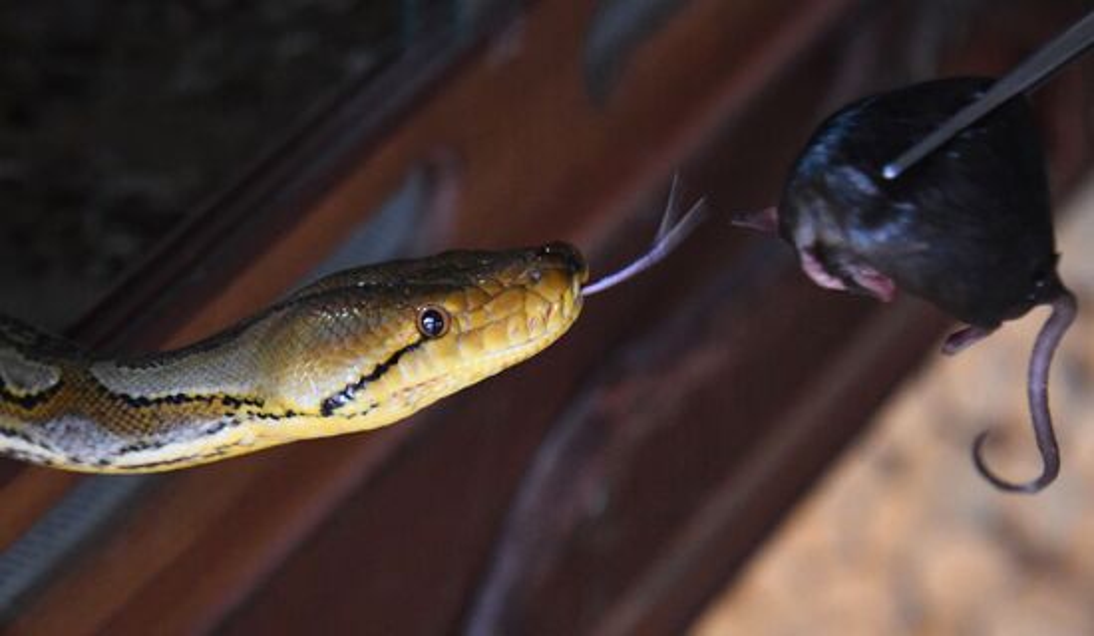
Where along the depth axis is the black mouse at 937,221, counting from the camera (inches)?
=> About 19.8 in from the camera.
